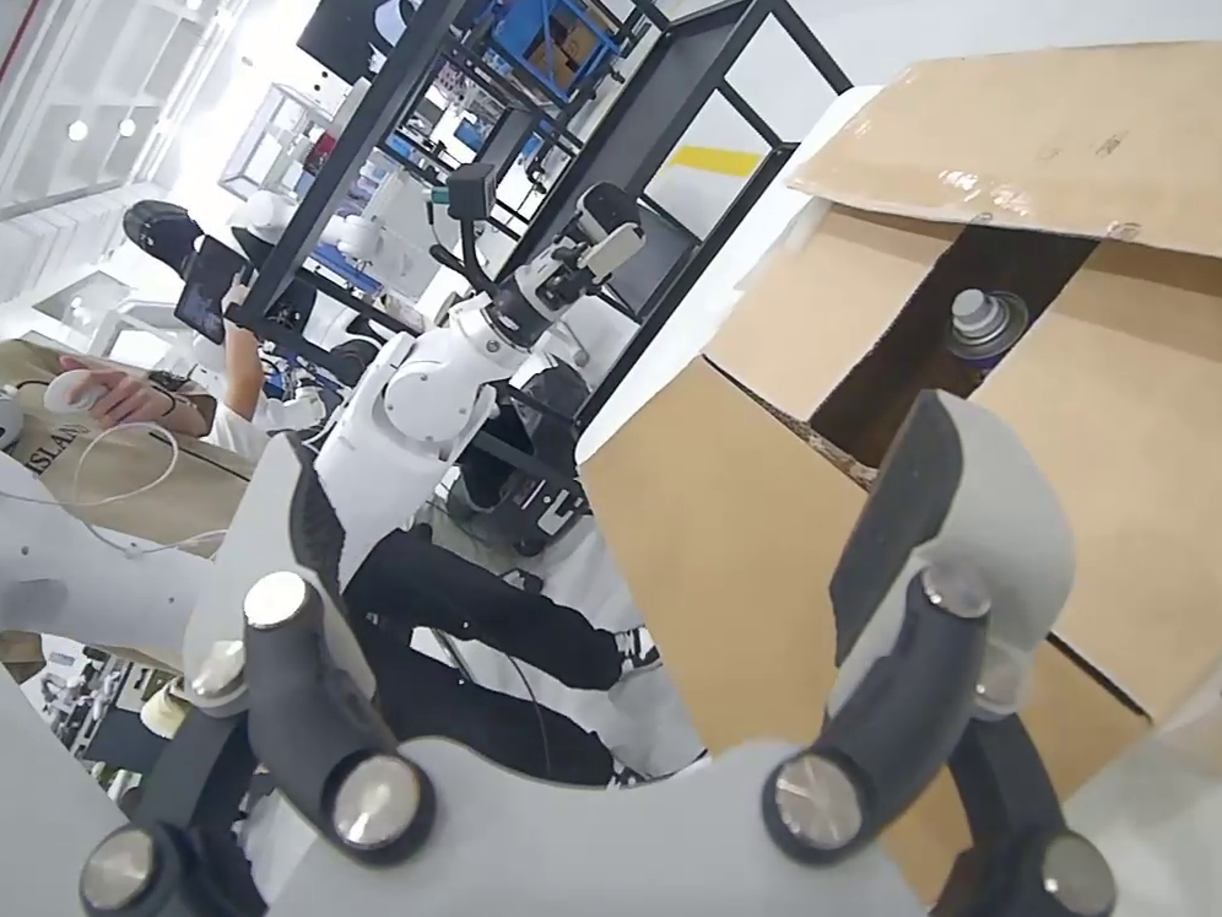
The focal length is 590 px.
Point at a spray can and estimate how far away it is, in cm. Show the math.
Location: (985, 319)
Edges: (953, 355), (1009, 294)
Size in the image = sqrt((1009 - 953)^2 + (355 - 294)^2) = 83 px
Real size: about 4.3 cm
Distance = focal length * real size / size in the image = 590 * 4.3 / 83 = 30.6 cm
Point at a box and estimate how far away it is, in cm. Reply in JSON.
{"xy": [1215, 383], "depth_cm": 18.0}
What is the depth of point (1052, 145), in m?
0.26
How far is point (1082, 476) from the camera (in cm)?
19.9
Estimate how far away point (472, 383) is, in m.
0.51
